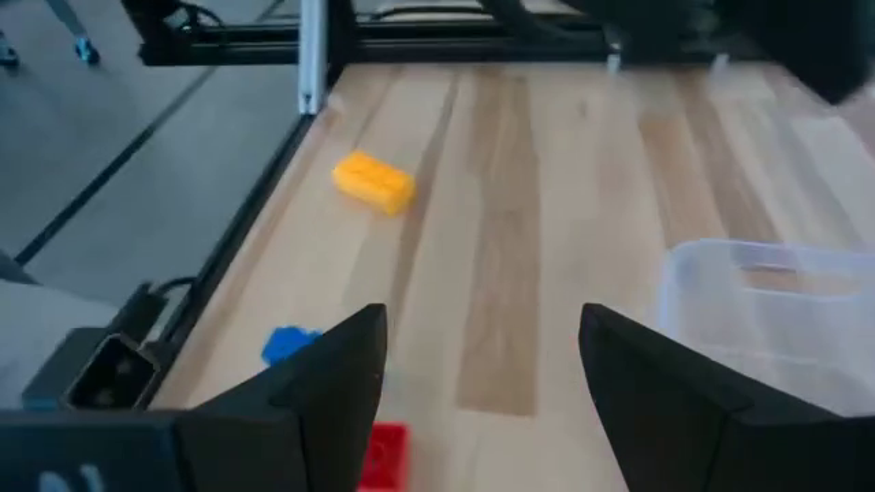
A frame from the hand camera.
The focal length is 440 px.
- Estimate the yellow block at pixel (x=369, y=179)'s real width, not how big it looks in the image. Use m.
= 0.035
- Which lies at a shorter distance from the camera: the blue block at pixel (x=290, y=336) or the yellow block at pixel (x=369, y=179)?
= blue block
